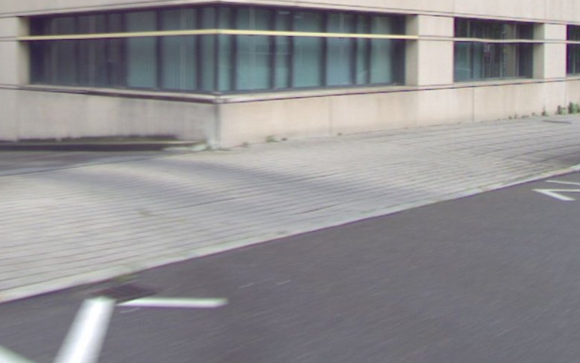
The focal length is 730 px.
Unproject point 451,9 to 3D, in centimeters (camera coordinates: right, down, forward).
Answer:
(411, -429, 1964)

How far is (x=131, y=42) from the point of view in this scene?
15.7m

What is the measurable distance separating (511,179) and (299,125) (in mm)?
5047

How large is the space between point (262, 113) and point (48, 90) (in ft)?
19.2

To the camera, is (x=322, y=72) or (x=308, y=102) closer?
(x=308, y=102)

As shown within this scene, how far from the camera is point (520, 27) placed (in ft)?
80.1

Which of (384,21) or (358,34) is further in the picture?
(384,21)

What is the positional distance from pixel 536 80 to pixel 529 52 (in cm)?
136

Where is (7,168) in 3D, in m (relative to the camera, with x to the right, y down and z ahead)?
(-4.13, -0.12, 10.33)

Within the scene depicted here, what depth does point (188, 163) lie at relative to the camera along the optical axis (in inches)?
434

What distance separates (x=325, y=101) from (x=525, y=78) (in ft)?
33.0

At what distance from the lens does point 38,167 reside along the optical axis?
10410 millimetres

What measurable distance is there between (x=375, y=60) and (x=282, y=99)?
4348mm

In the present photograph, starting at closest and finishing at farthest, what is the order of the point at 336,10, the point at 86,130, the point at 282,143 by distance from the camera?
1. the point at 282,143
2. the point at 86,130
3. the point at 336,10

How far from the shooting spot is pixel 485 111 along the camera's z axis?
21.5m

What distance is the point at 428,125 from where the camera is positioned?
1821 cm

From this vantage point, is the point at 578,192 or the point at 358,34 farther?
the point at 358,34

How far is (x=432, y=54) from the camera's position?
1905cm

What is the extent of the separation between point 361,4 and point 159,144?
572 centimetres

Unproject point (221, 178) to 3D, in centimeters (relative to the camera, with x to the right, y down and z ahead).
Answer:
(-91, -3, 983)

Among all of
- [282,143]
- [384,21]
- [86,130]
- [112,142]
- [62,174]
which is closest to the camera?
[62,174]

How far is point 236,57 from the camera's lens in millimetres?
14296

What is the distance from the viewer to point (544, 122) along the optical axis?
2047 cm
